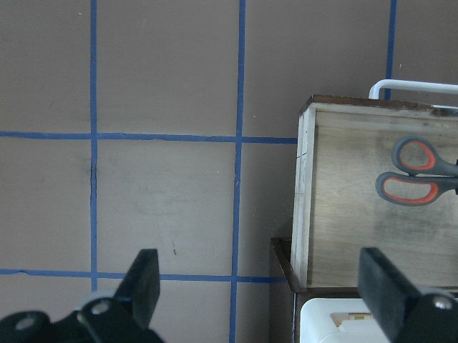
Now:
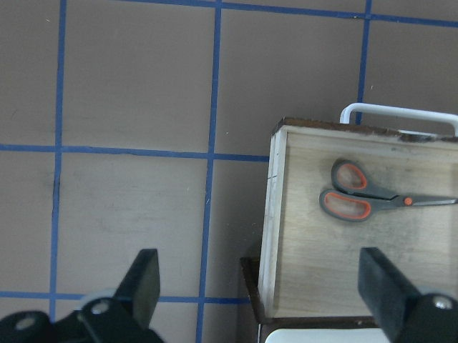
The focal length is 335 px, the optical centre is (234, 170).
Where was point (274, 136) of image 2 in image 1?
[302, 116]
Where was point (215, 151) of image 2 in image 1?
[243, 135]
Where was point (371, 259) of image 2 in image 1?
on the gripper
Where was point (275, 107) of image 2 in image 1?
[302, 88]
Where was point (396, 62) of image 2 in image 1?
[425, 37]
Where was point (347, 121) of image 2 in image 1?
[376, 97]
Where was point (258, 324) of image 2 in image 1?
[293, 293]
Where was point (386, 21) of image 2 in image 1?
out of view
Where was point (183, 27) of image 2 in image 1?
[209, 13]
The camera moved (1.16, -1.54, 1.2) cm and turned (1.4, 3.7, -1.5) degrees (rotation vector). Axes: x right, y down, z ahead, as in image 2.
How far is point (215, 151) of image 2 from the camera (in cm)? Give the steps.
Same point in image 1: (243, 135)
Lens distortion: small
With the camera's turn undone = (243, 135) rotated by (-1.4, -3.7, 1.5) degrees = (222, 143)
Shift in y = 143 − 151 = -8 px, too small to triangulate
Estimated depth ≈ 54.0 cm
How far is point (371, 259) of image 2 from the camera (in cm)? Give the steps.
Same point in image 1: it moves with the camera, so can't triangulate
Estimated depth ≈ 12.9 cm
